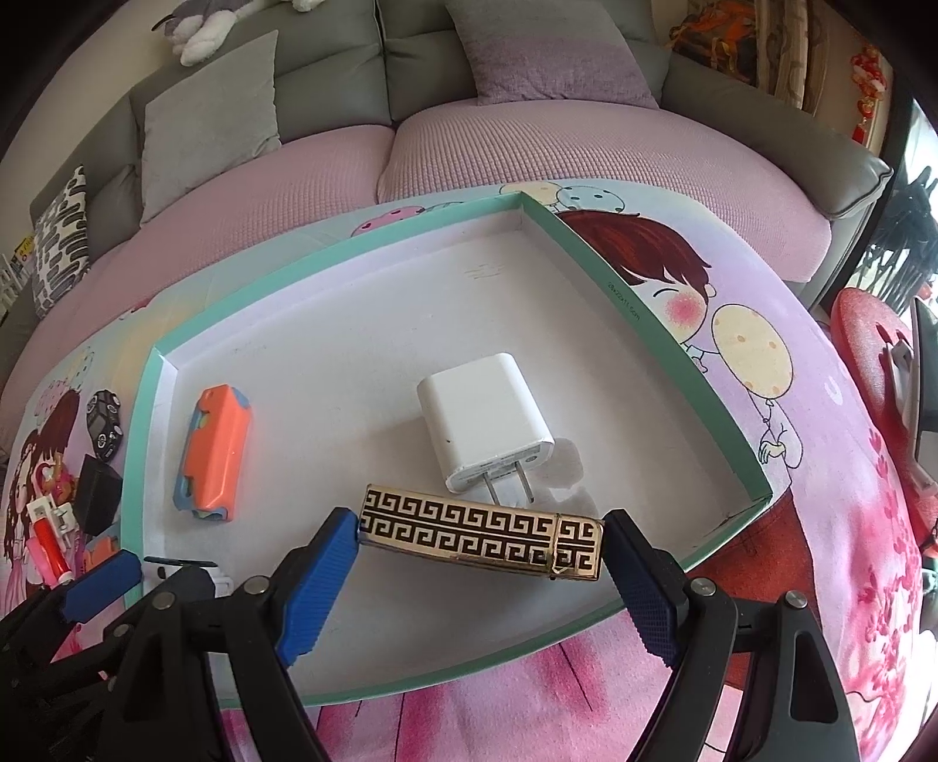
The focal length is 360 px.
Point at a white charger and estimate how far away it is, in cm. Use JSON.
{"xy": [486, 422], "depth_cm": 12.8}
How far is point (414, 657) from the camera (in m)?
0.113
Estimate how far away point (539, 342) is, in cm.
17.8
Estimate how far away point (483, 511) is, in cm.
10.8
